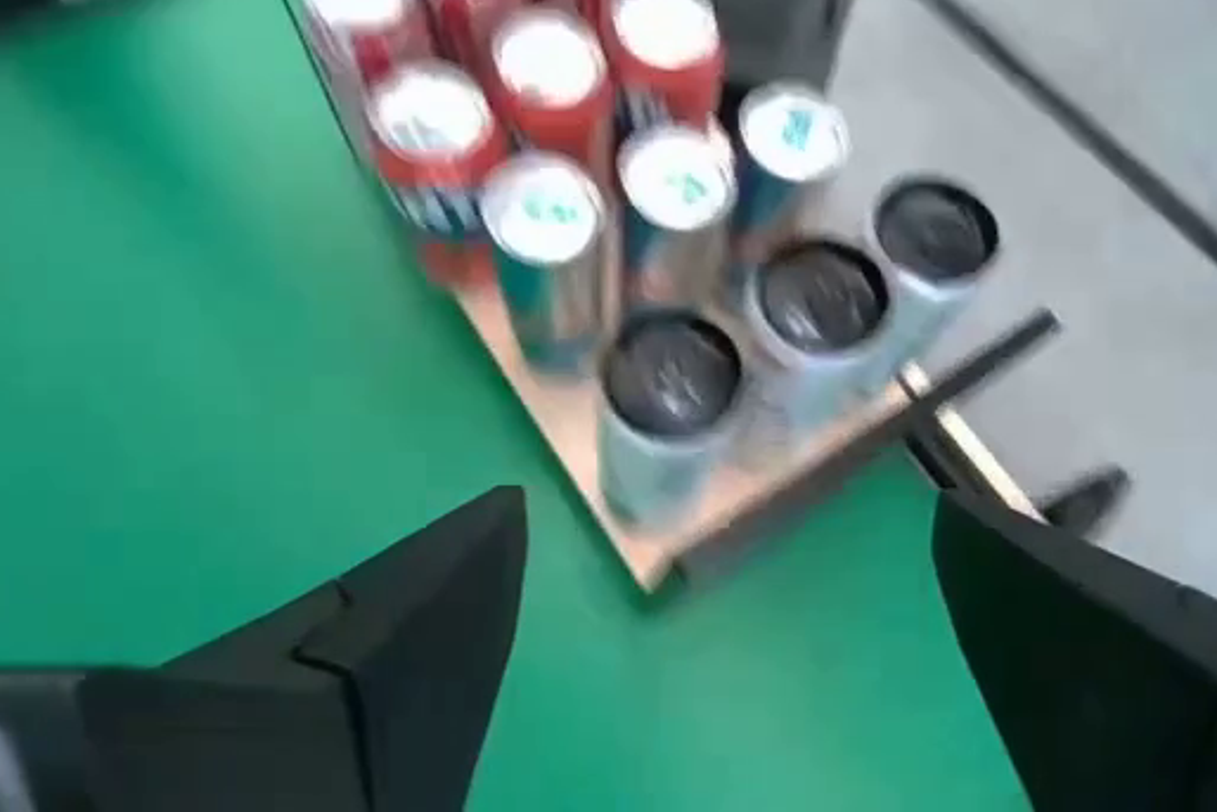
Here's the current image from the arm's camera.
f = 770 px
Input: Which one is deeper in the image, the black-topped can at pixel (x=671, y=363) or the red canned beverage at pixel (x=441, y=136)?
Output: red canned beverage
Input: How much distance lies between the black-topped can at pixel (x=671, y=363) and the red canned beverage at pixel (x=441, y=136), point to point (cm)?
Output: 17.6
Input: How wide is the blue-tabbed can at pixel (x=541, y=200) from the gripper's point of view (cm)?
Output: 5.3
